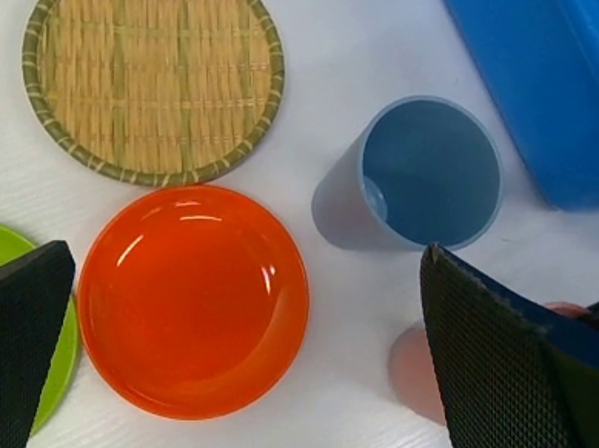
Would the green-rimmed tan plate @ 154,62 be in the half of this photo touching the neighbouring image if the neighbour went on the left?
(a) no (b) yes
(b) yes
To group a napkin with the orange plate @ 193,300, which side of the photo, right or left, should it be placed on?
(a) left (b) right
(a) left
